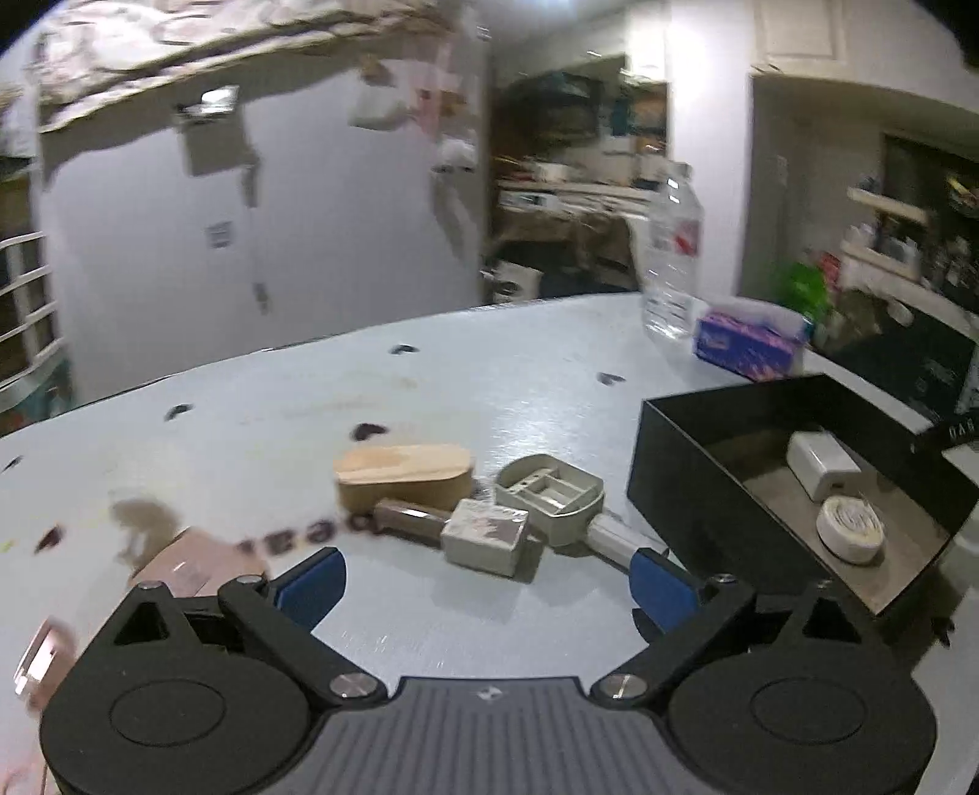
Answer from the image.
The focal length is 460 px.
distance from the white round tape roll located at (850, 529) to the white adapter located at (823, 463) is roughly 58 millimeters
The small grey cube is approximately 42 millimeters in width.
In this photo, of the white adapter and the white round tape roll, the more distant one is the white adapter.
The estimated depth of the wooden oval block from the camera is 265 millimeters.
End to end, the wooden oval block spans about 82 millimeters.
